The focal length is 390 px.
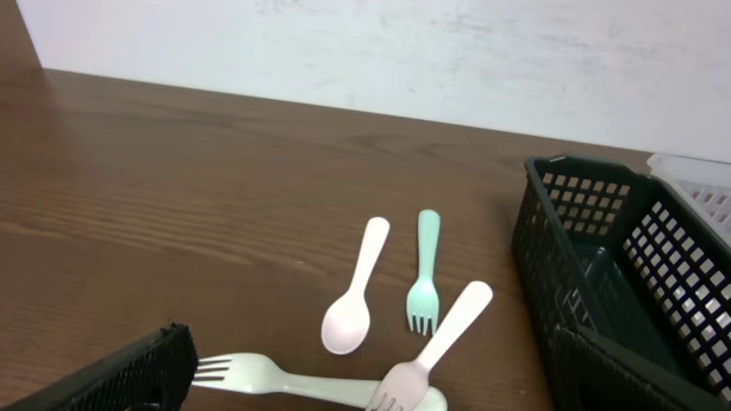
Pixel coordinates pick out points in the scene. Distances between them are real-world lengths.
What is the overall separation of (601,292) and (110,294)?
402 mm

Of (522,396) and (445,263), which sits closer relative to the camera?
(522,396)

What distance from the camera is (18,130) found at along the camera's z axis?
1.487ft

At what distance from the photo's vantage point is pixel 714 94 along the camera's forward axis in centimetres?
53.7

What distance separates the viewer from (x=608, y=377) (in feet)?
0.241

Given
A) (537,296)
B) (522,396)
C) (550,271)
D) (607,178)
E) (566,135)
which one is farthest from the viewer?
(566,135)

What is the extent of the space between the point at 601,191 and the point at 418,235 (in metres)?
0.173

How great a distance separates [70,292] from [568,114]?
628 millimetres

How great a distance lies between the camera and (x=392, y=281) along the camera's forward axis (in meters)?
0.325

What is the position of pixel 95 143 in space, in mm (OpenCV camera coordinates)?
(-311, -71, 447)

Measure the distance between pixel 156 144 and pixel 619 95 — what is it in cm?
62.6

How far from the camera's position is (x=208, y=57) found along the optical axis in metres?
0.575

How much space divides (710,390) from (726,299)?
0.062 meters

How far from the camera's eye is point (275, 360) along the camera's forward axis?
25.7 centimetres

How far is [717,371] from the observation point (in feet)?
0.831

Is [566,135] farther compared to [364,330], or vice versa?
[566,135]

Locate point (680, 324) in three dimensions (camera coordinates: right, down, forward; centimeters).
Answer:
(23.8, 9.0, 28.5)

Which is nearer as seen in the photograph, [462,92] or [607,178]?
[607,178]

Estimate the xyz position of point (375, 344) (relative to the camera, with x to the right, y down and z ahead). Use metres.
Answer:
(0.007, 0.099, 0.274)

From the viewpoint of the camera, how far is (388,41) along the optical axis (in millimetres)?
535

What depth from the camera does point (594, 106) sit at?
562mm

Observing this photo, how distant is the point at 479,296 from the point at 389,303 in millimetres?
74

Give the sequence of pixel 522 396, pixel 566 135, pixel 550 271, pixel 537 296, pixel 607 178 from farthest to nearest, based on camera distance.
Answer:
pixel 566 135 > pixel 607 178 > pixel 537 296 > pixel 550 271 > pixel 522 396
